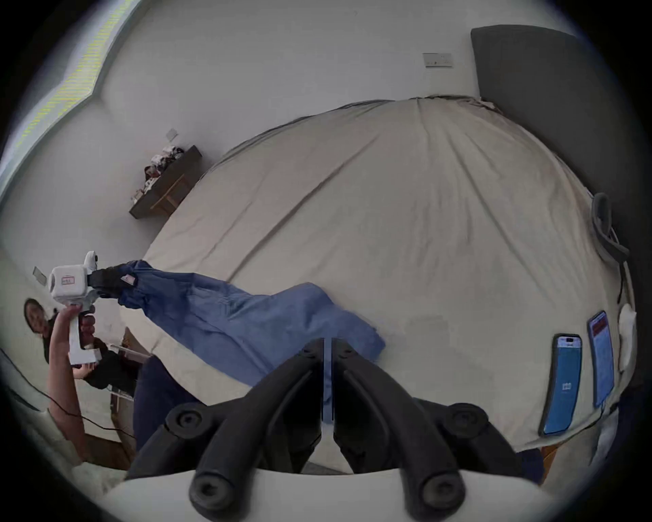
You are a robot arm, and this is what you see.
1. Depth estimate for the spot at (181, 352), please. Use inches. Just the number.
13.1
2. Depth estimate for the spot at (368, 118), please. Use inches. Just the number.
29.1
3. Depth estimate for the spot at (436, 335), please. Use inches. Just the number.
8.4
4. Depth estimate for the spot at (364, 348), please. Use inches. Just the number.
8.6
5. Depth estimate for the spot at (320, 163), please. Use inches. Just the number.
22.4
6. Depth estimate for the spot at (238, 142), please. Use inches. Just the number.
52.0
